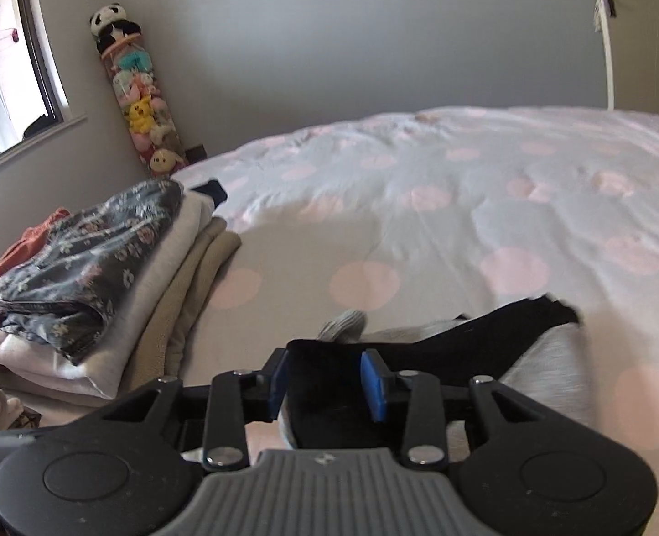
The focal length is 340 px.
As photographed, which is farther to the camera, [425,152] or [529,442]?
[425,152]

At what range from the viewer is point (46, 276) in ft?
0.81

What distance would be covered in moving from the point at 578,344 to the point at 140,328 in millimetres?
348

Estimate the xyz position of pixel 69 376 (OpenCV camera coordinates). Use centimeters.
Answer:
(-23.2, 9.5, 22.6)

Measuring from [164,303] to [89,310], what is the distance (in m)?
0.08

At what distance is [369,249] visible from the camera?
1.237 ft

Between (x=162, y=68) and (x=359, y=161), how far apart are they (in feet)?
5.54

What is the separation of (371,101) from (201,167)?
0.95 meters

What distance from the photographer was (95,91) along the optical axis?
4.544 feet

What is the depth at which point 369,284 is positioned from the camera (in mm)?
331

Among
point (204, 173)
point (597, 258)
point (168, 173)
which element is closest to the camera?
point (597, 258)

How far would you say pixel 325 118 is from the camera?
1.62 metres

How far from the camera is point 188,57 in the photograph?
151.3 centimetres

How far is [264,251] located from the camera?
0.43m

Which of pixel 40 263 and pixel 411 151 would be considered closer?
pixel 40 263

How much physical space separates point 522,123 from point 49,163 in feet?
6.16

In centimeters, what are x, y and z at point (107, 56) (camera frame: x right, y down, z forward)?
(-124.0, -119.6, 133.4)

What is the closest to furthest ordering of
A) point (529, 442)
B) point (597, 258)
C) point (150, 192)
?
point (529, 442), point (597, 258), point (150, 192)

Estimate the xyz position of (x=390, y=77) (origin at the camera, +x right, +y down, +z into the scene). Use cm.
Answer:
(29.2, -91.1, 143.1)

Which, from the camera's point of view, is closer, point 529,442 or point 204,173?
point 529,442

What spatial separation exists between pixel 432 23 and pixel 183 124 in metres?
1.48

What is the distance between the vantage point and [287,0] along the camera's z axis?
1.29m

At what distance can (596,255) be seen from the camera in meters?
0.27
